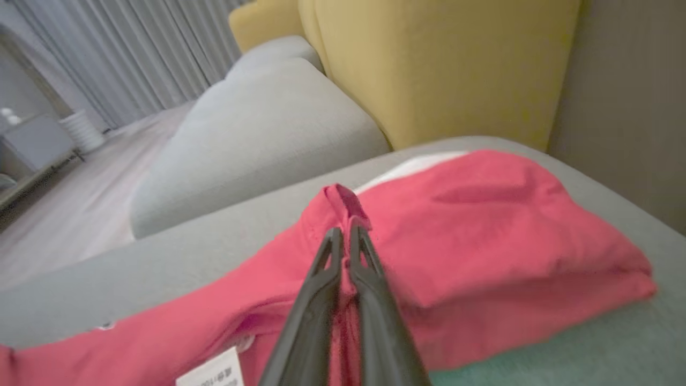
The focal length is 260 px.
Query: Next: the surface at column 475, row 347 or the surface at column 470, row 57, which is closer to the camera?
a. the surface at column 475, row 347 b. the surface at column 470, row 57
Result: a.
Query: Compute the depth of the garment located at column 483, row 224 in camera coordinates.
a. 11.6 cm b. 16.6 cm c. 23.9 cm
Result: b.
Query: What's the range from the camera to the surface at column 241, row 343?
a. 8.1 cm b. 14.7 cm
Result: b.
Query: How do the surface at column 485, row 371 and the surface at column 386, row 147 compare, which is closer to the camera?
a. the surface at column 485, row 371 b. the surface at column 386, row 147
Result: a.
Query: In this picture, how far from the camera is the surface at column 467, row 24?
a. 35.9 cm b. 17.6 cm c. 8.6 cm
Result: a.
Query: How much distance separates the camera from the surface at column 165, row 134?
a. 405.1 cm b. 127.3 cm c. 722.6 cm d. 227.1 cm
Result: d.
